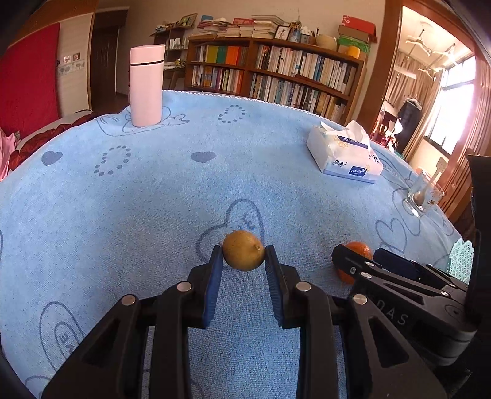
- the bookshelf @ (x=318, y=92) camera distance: 102.4 centimeters
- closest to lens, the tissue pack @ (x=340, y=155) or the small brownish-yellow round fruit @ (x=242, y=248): The small brownish-yellow round fruit
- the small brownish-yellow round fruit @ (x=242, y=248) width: 2.5 centimeters
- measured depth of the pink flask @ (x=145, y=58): 21.2 centimeters
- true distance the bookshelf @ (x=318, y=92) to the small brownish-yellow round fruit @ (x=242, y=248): 128.3 centimeters
